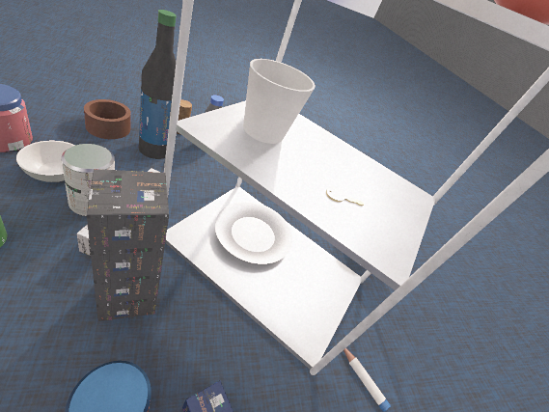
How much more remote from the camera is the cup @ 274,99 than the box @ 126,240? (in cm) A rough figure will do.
Around 5 cm, I think.

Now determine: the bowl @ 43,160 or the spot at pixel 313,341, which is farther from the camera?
The bowl @ 43,160 sits farther back.

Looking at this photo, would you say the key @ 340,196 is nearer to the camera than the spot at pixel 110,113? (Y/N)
Y

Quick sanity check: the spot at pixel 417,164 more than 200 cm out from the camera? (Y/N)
N

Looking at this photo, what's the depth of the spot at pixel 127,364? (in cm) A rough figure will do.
The camera is 37 cm from the spot at pixel 127,364.

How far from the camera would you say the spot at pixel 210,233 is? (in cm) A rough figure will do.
The spot at pixel 210,233 sits about 59 cm away.

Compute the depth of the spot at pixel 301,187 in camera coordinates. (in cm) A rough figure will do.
The depth is 38 cm.

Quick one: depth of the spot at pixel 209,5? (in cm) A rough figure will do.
Close to 189 cm.

